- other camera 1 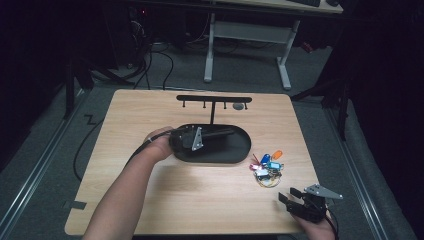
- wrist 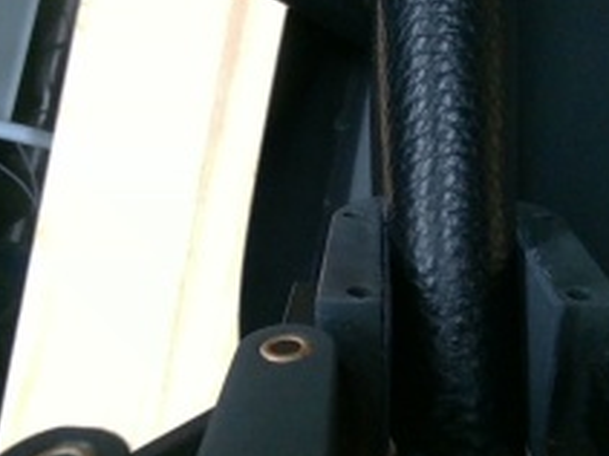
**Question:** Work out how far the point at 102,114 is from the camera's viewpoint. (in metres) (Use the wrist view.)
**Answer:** 0.324 m

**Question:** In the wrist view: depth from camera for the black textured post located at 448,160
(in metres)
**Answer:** 0.090 m

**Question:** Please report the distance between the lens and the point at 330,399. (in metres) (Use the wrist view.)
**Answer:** 0.064 m

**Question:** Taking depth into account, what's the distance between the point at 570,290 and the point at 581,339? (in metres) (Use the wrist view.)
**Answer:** 0.006 m

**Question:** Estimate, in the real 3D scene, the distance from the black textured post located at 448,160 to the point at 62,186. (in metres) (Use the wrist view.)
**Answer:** 0.295 m

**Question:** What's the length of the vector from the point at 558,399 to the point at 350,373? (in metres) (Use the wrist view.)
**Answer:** 0.027 m

